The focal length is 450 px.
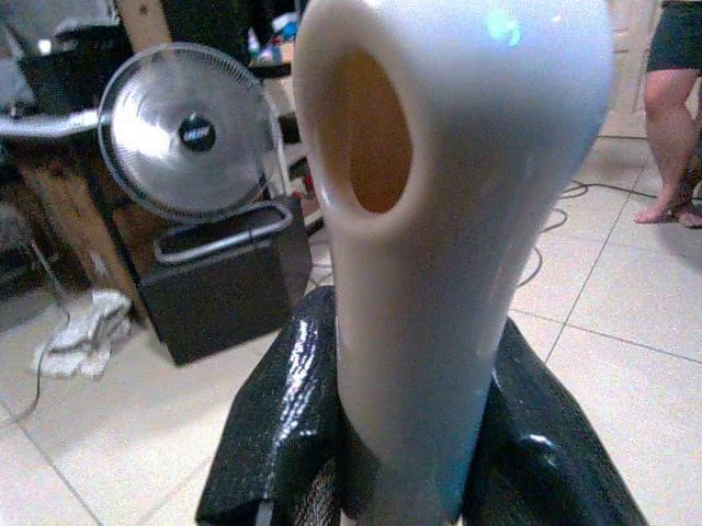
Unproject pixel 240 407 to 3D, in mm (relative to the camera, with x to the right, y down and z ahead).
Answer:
(-15, 19, 60)

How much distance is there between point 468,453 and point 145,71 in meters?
1.147

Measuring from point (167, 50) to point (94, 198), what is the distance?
39.0cm

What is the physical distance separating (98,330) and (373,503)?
4.556ft

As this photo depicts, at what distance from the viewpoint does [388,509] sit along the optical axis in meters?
0.065

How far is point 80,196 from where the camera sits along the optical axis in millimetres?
1202

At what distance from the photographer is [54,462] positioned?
0.982 m

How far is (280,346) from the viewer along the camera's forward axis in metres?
0.072

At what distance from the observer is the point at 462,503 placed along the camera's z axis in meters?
0.068

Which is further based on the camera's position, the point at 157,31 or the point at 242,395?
the point at 157,31

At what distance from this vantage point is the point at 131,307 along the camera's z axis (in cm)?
136.1

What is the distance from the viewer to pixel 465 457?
2.42 inches

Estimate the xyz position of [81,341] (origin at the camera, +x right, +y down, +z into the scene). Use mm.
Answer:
(-748, 212, 1222)

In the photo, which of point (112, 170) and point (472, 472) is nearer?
point (472, 472)

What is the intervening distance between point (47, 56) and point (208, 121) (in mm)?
434

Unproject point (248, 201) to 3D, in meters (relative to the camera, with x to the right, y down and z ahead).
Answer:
(-0.273, -0.161, 1.152)

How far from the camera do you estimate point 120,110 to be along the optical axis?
3.234 ft

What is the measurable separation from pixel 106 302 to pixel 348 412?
1.449 meters

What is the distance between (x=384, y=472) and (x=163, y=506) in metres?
1.011

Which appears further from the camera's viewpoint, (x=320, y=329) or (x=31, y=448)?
(x=31, y=448)

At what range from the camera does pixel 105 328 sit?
1269mm
